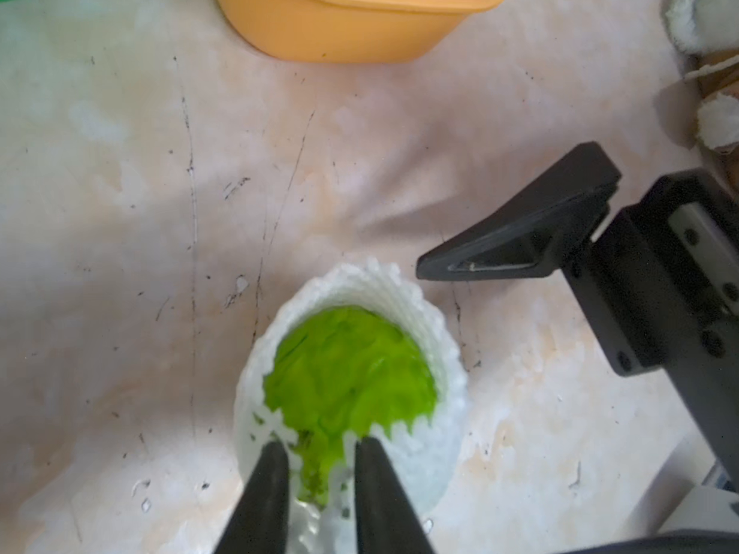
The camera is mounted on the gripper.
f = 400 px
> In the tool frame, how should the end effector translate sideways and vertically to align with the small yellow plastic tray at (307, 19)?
Go 5 millimetres to the left and 86 millimetres up.
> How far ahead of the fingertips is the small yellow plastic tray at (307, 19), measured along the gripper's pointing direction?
Close to 140 millimetres.
